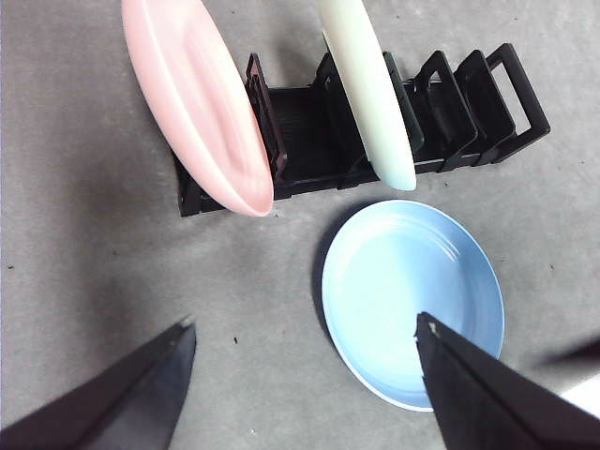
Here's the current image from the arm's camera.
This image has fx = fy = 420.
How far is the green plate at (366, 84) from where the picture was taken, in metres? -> about 0.291 metres
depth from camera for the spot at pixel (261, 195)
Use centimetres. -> about 35.7 centimetres
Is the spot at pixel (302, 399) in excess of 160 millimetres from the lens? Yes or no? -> yes
